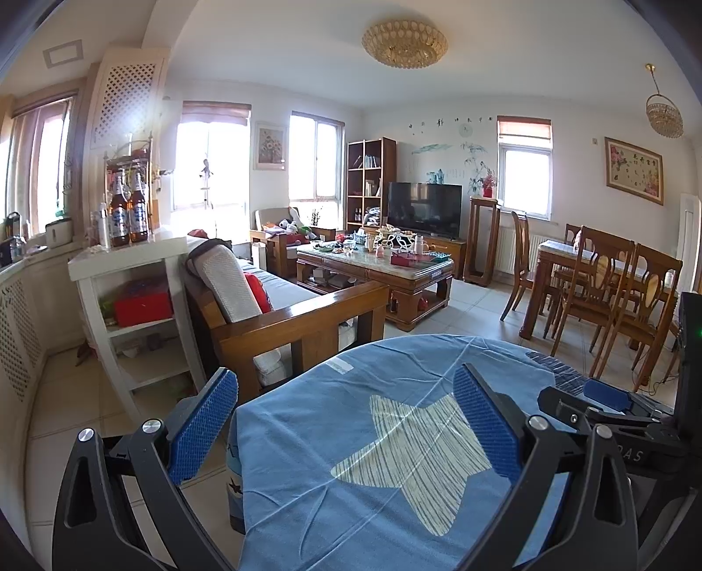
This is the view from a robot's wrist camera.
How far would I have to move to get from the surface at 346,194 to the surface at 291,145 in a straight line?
It's about 142.2cm.
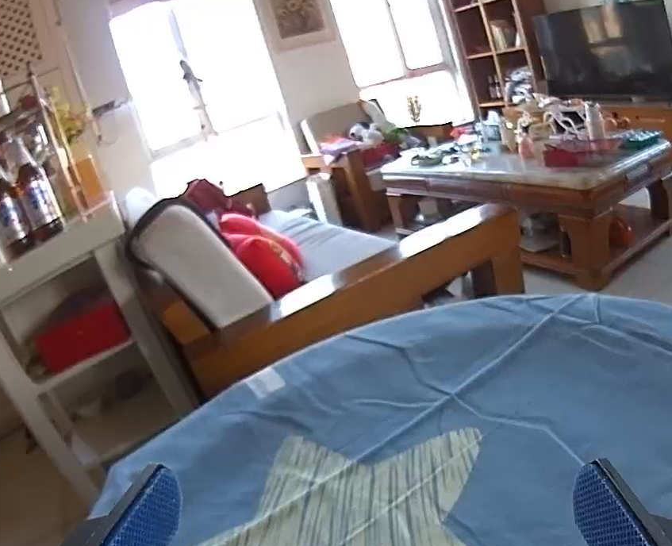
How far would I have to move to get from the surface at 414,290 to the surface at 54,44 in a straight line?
It's about 193.8cm.
